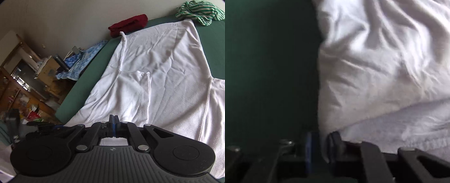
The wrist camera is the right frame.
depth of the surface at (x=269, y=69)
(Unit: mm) Roughly 232 mm from the viewpoint.
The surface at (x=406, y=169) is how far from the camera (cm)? Around 8.8 cm.
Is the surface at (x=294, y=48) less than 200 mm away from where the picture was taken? no
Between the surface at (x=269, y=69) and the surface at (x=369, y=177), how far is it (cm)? Best guess: 18.1 cm.
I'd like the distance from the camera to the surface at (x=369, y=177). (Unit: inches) The depth is 3.0 in.
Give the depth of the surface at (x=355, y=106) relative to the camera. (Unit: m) It's 0.175 m away.
